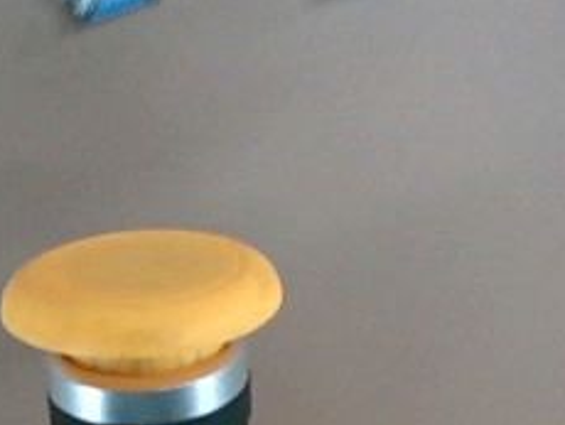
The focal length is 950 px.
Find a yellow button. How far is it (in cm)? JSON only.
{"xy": [146, 300], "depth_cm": 12.8}
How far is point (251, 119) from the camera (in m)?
0.38
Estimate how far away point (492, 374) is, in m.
0.43
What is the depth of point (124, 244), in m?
0.15
